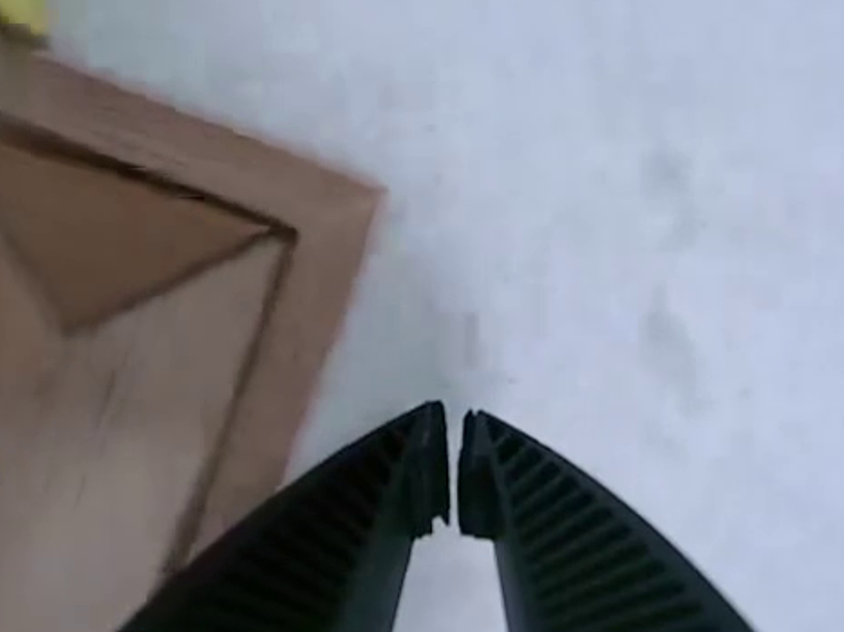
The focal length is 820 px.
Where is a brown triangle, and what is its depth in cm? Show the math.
Pixel: (87, 232)
Edges: (63, 328), (125, 165)
Span in the image = sqrt((125 - 63)**2 + (328 - 165)**2) = 174 px
Actual span ~ 2.8 cm
Depth = focal length * actual span / span in the image = 820 * 2.8 / 174 = 13.2 cm
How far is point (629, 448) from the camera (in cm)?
13.5
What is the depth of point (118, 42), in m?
0.122
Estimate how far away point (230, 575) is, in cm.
9.1
